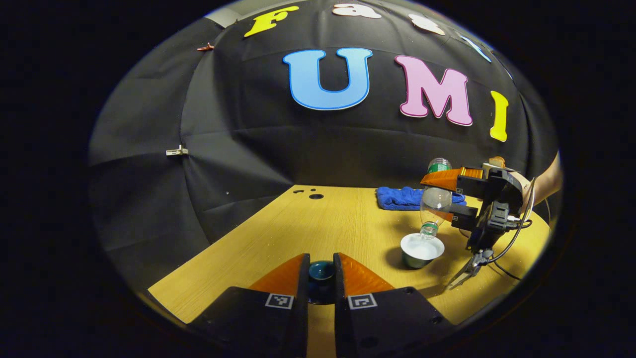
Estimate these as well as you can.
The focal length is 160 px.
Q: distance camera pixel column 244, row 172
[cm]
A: 69.2 cm.
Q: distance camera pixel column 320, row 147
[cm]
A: 62.7 cm.
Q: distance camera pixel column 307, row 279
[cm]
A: 8.8 cm.
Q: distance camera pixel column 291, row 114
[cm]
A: 56.6 cm.
